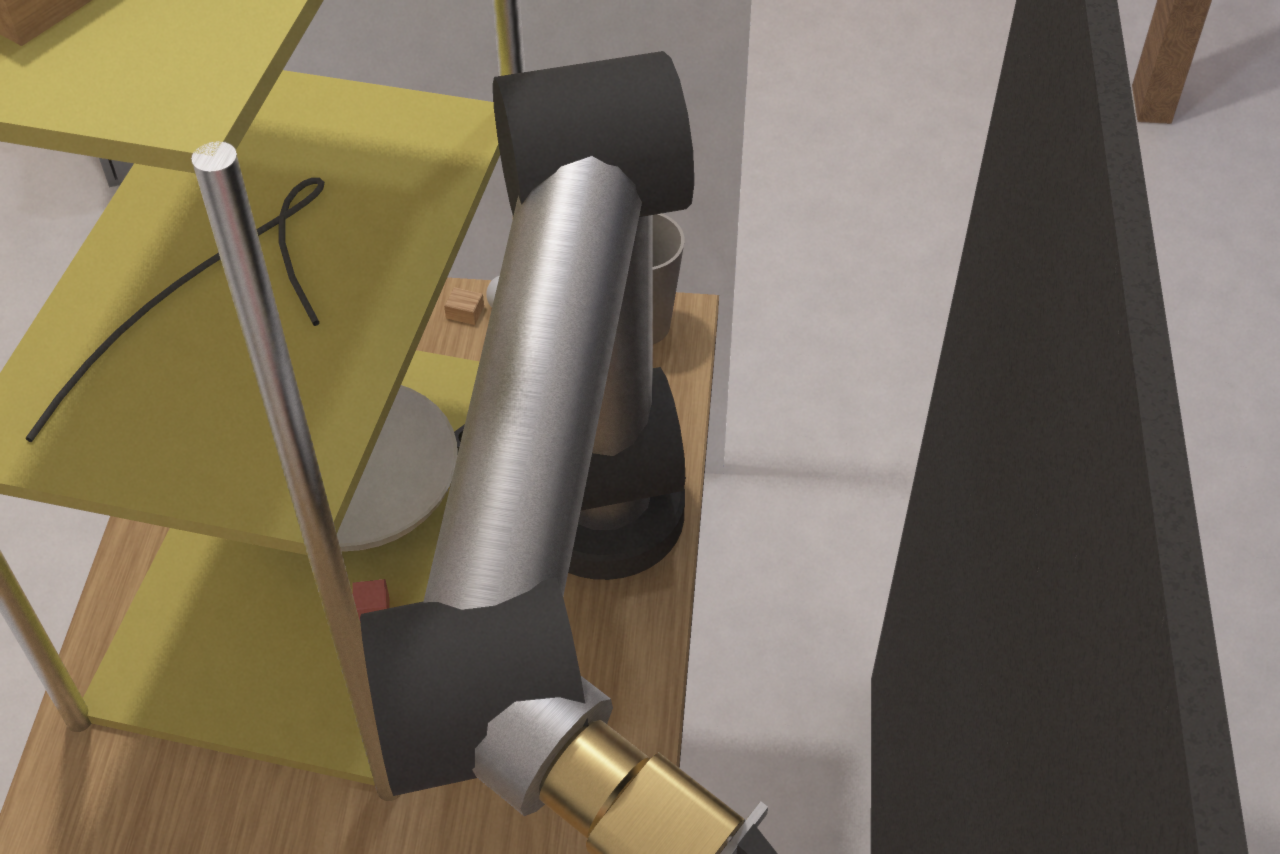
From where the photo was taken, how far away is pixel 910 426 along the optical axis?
2.378m

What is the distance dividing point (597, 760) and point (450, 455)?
1.773ft

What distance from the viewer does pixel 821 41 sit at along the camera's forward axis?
295.1 cm

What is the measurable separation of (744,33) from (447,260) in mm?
706

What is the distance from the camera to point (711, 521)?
2271 mm

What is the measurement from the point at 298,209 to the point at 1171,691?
717 millimetres

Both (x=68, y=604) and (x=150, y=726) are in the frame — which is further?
(x=68, y=604)

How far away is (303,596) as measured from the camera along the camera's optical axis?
1324mm

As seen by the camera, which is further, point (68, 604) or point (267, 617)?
point (68, 604)

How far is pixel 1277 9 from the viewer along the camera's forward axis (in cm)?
300.5

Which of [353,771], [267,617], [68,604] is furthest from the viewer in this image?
[68,604]

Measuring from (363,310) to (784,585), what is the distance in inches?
47.55

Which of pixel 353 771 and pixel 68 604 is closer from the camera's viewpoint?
pixel 353 771

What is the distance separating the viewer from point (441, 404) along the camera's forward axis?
4.768ft

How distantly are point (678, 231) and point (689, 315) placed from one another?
11.3cm

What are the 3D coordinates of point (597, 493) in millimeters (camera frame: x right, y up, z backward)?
(-34, -53, -1273)

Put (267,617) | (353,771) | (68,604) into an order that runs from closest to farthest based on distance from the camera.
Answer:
(353,771), (267,617), (68,604)

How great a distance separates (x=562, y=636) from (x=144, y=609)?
56.7 cm

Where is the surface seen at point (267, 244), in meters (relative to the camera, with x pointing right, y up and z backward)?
(-0.265, 0.130, -1.140)

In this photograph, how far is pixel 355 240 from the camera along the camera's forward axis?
1142 millimetres

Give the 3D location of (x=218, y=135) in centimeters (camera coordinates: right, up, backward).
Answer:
(-19.5, 13.5, -74.1)

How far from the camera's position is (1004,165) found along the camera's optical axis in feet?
4.193

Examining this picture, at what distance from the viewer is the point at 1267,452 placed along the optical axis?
2.345 m
